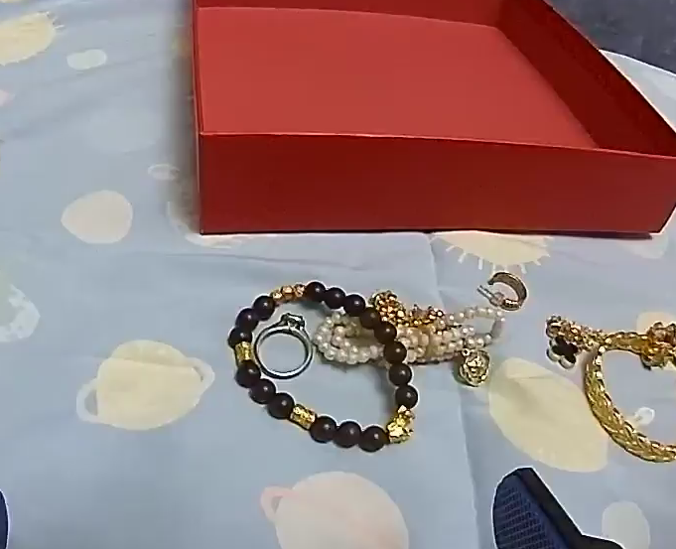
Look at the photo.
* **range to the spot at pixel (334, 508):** 6.9 inches
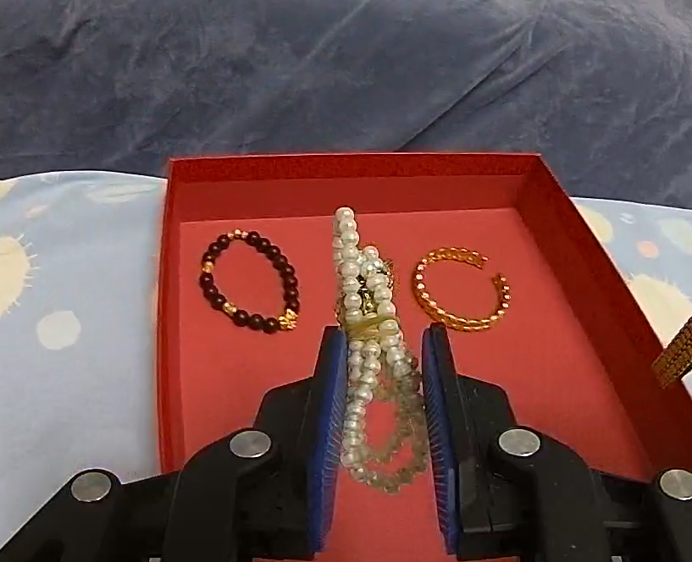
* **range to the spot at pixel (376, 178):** 12.6 inches
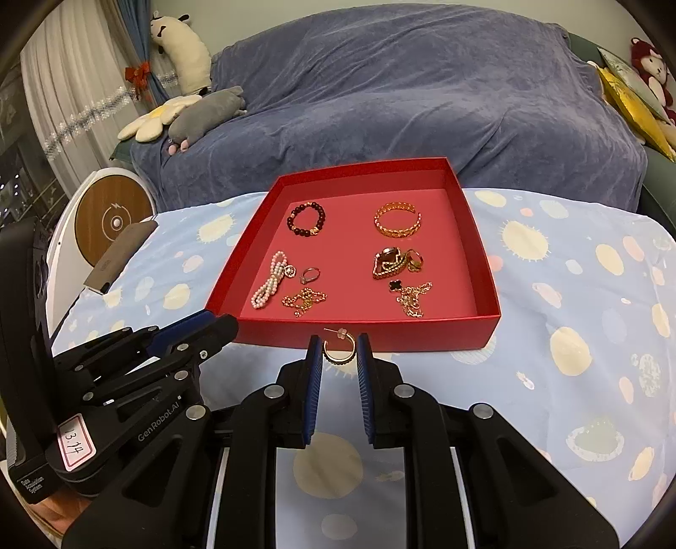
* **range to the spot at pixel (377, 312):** 9.1 inches
